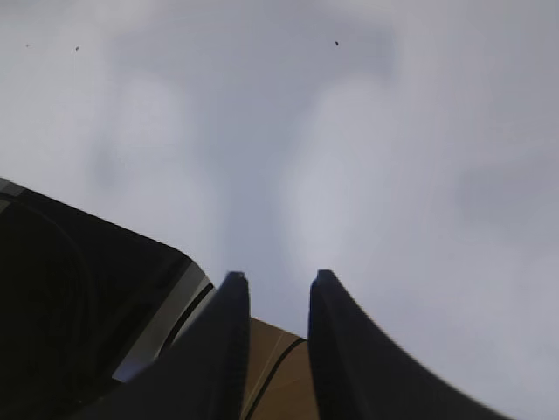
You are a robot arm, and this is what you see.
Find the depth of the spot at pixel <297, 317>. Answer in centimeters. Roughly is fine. 29 cm
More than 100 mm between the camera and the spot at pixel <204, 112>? yes
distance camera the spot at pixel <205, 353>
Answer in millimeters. 77 mm
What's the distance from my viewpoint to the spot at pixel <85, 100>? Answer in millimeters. 261 mm
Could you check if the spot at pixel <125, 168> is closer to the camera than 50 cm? yes
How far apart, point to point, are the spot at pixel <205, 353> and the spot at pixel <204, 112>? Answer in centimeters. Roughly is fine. 20 cm
